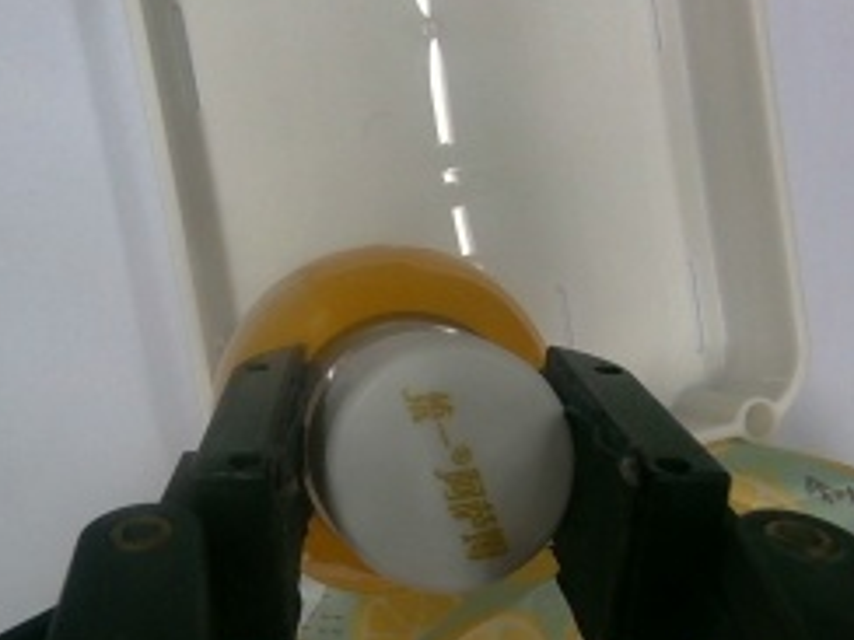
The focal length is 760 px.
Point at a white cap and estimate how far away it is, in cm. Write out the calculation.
Location: (439, 438)
Edges: (314, 418), (566, 502)
Size in the image = √((566 - 314)² + (502 - 418)²) = 266 px
Real size ≈ 3.2 cm
Depth = focal length × real size / size in the image = 760 × 3.2 / 266 = 9.1 cm
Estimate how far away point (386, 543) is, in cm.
8.9
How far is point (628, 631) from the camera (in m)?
0.080
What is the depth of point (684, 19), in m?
0.280
